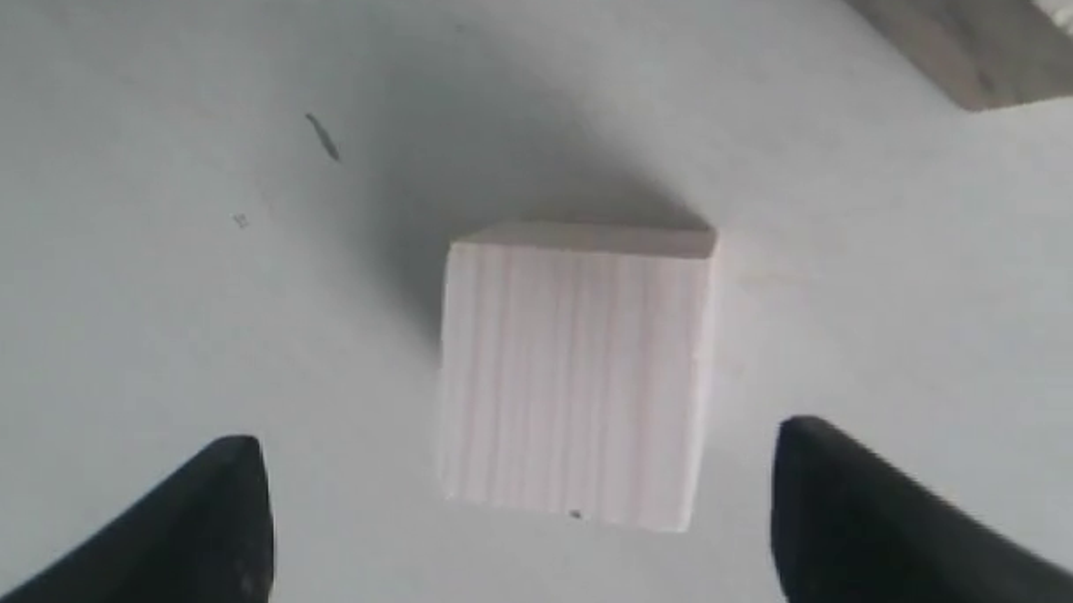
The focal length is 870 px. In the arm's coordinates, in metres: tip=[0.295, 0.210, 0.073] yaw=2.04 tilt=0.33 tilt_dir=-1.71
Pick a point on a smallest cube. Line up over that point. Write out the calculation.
Smallest cube: pixel (572, 323)
Going straight down, the gripper lands at: (571, 399)
Gap right in the image ≈ 0.000 m
Gap up in the image ≈ 0.015 m
Image right, in the arm's axes = (cos(yaw), sin(yaw)) = (cos(2.04), sin(2.04)) = (-0.452, 0.892)
Image up, in the arm's axes = (-sin(yaw), cos(yaw)) = (-0.892, -0.452)
Move = gap right * image right + gap up * image up = 0.000 * (-0.452, 0.892) + 0.015 * (-0.892, -0.452) = (-0.013, -0.007) m
Target = tip + move = (0.295, 0.210) + (-0.013, -0.007) = (0.282, 0.203) m
Length of the move = sqrt((-0.013)^2 + (-0.007)^2) = 0.015 m
Already lined up (within 0.02 m)? 0.015 < 0.02, so yes
